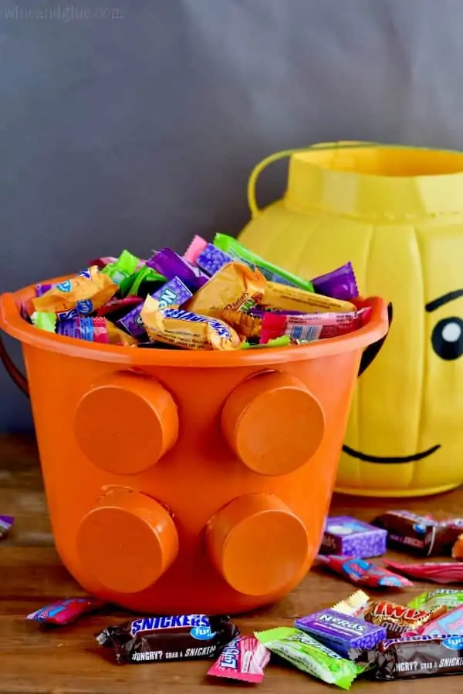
- measured distance the pile of candy at (198, 301) to the red candy wrapper at (363, 572): 8.6 inches
- object length the red candy wrapper at (363, 572): 2.6 inches
- Euclidean distance the green candy wrapper at (259, 263) to the pink candy wrapper at (310, 325): 3.7 inches
- est. length of the green candy wrapper at (259, 263): 3.0 inches
- approx. length of the purple candy wrapper at (341, 631): 2.2 inches
